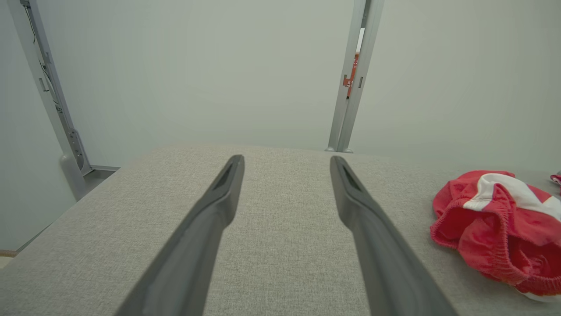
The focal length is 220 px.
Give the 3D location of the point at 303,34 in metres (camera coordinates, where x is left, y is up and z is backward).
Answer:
(-0.068, 0.348, -0.632)

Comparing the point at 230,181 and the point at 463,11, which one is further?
the point at 463,11

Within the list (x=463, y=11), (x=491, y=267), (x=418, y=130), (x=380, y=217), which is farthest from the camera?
(x=418, y=130)

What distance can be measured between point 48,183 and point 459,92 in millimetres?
1279

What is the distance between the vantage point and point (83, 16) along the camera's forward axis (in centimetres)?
61.4

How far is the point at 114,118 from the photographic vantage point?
765 millimetres

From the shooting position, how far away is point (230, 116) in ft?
2.470

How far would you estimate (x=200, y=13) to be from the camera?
2.012ft

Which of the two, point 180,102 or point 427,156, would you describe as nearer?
point 180,102

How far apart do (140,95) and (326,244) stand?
778mm

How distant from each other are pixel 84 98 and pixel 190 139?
0.394m

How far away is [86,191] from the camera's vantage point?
69.7 cm

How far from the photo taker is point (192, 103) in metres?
0.735

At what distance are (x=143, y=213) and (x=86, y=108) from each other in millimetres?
738

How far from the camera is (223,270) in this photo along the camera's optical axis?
0.711 ft

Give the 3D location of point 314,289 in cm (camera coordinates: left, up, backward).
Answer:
(-3.3, -13.6, -20.5)

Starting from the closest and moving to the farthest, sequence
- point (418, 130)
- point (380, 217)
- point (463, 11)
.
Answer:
point (380, 217) < point (463, 11) < point (418, 130)

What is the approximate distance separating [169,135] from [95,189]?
0.480 metres

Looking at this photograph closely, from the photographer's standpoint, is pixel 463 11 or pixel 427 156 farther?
pixel 427 156

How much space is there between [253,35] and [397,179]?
1.818 feet

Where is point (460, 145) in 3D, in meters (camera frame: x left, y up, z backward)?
(-0.668, 0.020, -0.774)

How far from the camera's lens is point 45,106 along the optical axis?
1.747 ft

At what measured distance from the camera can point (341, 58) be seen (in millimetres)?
660
